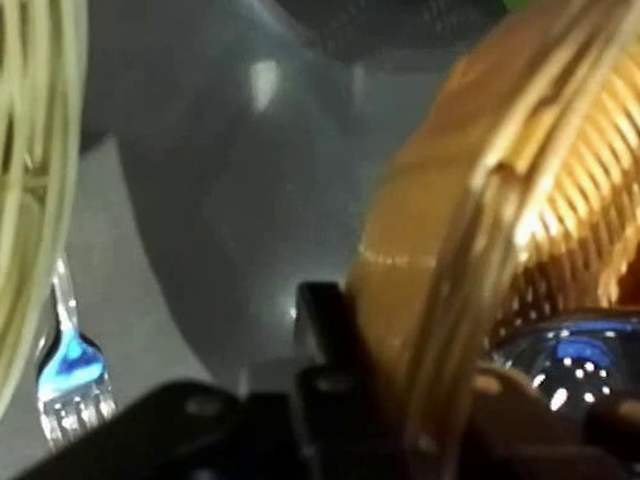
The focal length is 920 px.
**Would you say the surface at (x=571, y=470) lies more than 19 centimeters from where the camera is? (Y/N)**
N.

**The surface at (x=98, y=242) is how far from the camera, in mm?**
Roughly 287 millimeters.

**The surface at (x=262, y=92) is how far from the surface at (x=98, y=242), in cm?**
Roughly 7.4 centimeters.

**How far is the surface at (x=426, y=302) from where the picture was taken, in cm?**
Roughly 12.3 centimeters.

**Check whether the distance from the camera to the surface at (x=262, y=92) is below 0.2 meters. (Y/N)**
N.

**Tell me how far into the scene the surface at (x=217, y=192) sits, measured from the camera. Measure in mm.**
Roughly 308 millimeters.

